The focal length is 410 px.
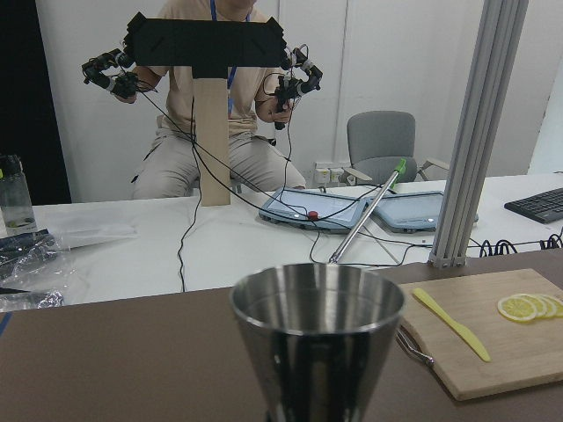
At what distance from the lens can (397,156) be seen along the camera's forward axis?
2.294 m

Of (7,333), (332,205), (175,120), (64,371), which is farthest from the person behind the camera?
(175,120)

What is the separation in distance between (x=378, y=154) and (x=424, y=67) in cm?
94.2

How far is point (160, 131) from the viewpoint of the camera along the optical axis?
1668mm

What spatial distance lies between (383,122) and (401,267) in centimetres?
152.3

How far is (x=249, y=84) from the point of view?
5.282 ft

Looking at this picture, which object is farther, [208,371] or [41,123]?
[41,123]

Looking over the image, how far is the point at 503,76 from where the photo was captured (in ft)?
2.209

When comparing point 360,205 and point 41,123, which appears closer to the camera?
point 360,205

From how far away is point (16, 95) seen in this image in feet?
6.730

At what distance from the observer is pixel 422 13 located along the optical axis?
8.513ft

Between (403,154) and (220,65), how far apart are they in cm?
144.1

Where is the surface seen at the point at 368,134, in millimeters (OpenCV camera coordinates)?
(456, -415, 2166)

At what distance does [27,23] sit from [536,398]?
7.912ft

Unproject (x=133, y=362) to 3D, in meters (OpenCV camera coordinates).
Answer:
(-0.208, 0.209, 0.571)

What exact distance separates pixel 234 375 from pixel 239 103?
1269 mm

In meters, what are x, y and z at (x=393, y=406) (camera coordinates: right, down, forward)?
(0.142, 0.245, 0.518)

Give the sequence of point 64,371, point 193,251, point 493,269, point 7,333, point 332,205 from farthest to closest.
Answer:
point 332,205 > point 193,251 > point 493,269 > point 7,333 > point 64,371

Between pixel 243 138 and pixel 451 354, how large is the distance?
126.1 centimetres

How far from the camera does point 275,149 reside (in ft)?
5.373

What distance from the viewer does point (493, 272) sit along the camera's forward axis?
0.781m

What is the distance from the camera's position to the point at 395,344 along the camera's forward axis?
622mm

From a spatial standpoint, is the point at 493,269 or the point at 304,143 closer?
the point at 493,269
